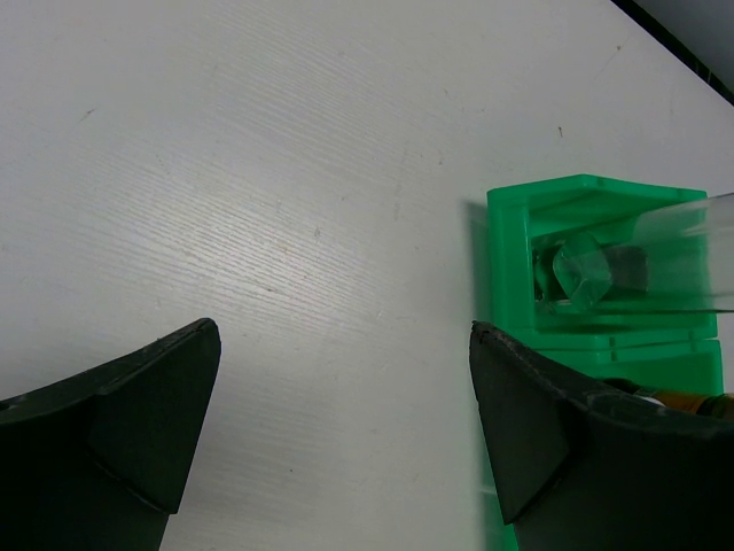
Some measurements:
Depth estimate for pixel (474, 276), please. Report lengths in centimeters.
About 36.4 cm from the camera.
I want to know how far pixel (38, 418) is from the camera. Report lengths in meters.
It's roughly 0.068 m from the lens.
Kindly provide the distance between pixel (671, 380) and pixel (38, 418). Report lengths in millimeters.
Roughly 450 mm in a straight line.
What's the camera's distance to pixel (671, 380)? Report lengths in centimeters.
The depth is 38.1 cm.
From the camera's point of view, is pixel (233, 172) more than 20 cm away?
Yes.
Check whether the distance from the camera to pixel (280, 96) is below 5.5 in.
No.
